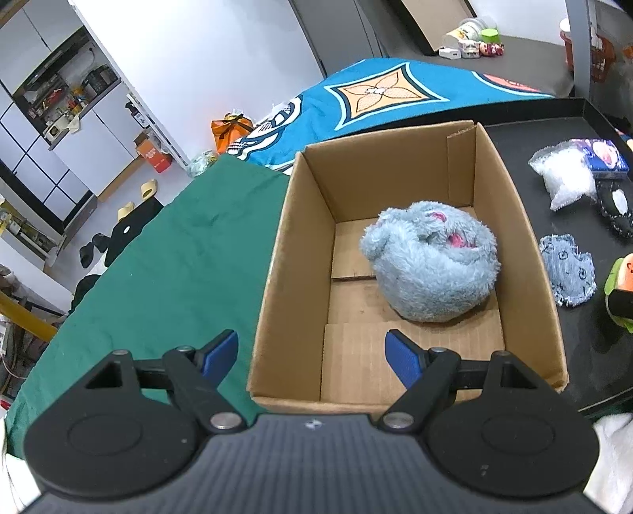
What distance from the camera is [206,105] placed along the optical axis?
1.162 meters

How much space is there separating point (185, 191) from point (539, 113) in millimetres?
569

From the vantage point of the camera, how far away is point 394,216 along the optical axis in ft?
0.622

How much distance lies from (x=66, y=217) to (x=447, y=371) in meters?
3.340

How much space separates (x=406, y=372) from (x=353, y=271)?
0.144m

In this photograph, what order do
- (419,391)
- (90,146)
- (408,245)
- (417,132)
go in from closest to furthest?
(419,391), (408,245), (417,132), (90,146)

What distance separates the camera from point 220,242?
0.369 metres

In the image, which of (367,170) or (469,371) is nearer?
(469,371)

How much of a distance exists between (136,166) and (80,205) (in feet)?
3.017

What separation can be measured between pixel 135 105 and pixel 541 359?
168.6 centimetres

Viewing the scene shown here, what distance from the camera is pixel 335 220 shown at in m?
0.286

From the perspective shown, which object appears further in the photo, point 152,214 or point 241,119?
point 241,119

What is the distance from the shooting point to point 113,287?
0.422m

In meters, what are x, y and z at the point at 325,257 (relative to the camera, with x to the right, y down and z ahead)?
(0.012, -0.005, 0.246)

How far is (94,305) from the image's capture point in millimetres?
420

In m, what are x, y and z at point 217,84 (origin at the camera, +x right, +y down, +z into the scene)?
(-0.433, -0.834, 1.130)

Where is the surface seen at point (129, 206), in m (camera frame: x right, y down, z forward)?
(-1.135, -0.358, 1.563)

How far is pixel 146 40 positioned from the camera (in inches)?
32.40

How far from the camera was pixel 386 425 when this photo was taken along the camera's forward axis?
2.25 inches

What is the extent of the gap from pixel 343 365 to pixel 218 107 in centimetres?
136.2

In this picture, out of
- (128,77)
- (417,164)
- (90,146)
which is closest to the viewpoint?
(417,164)

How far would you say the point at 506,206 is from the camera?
150 millimetres

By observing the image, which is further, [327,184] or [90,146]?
[90,146]
